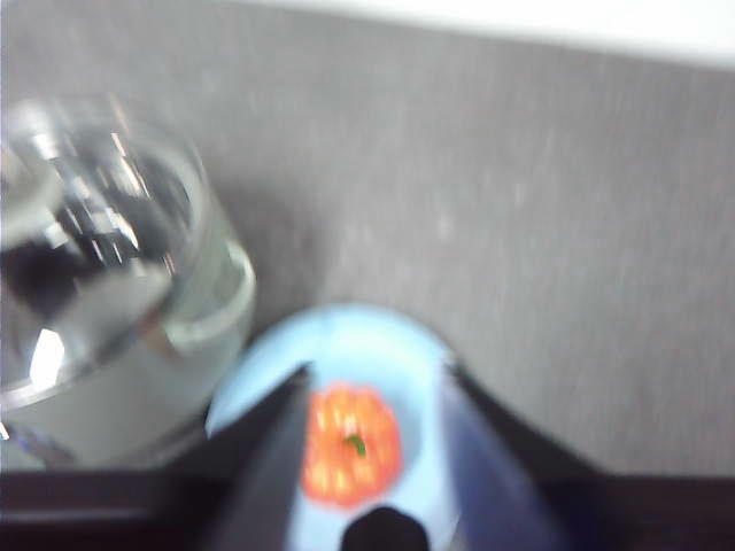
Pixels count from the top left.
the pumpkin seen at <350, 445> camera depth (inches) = 13.3
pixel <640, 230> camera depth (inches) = 19.5
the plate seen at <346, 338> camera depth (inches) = 17.2
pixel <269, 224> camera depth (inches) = 20.7
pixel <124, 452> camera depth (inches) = 14.2
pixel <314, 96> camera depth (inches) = 25.2
